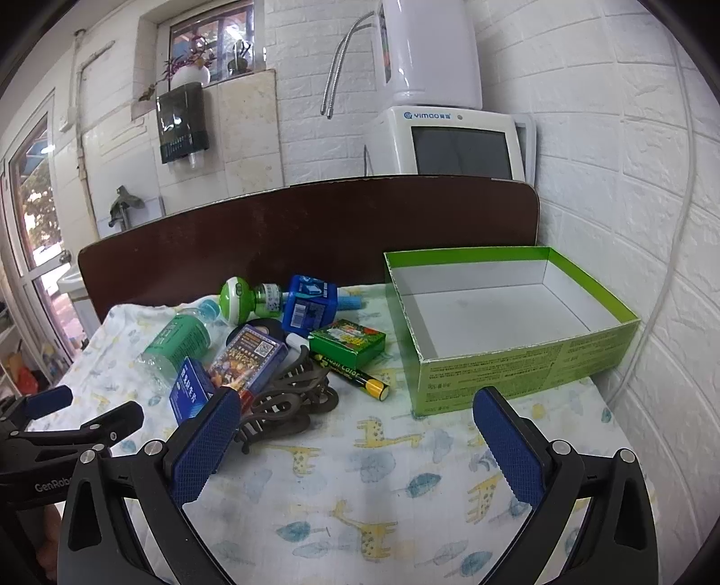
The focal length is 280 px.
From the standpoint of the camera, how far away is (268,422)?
207 millimetres

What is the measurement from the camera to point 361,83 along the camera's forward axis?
626 millimetres

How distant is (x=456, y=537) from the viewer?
0.129 m

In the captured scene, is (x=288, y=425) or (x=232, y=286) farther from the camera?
(x=232, y=286)

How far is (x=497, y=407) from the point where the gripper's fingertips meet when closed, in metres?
0.065

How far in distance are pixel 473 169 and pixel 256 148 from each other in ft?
2.156

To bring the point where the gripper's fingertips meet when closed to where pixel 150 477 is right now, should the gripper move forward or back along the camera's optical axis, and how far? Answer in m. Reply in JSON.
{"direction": "back", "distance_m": 0.082}

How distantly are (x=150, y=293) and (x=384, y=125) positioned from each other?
0.471 metres

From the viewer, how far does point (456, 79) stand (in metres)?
0.309

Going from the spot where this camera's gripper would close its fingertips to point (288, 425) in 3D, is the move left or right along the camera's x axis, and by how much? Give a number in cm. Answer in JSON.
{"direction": "left", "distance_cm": 5.8}

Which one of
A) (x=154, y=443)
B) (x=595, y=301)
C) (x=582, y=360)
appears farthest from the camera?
(x=595, y=301)

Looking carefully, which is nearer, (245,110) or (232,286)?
(232,286)

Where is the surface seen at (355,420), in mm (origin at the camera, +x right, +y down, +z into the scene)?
(-2, 96, 228)

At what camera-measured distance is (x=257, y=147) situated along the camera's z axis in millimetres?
702

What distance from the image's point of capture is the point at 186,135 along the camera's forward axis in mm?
579

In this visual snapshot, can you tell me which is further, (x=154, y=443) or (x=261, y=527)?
(x=261, y=527)

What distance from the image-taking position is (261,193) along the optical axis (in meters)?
0.319

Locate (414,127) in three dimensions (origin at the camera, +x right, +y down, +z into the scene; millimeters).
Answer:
(80, -259, 329)

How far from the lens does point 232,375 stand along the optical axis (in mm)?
248

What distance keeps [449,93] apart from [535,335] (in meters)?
0.381

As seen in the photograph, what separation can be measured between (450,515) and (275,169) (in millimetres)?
887

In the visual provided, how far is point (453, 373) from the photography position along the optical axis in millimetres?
195

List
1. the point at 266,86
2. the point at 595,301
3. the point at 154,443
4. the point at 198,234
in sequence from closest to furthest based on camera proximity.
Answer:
the point at 154,443 → the point at 595,301 → the point at 198,234 → the point at 266,86

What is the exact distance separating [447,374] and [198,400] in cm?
20.3

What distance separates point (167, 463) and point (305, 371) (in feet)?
0.682

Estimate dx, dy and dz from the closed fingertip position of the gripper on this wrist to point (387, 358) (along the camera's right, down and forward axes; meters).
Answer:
(0.030, 0.015, 0.161)

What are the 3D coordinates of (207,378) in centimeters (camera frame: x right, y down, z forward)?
(-14.1, 6.5, 22.8)
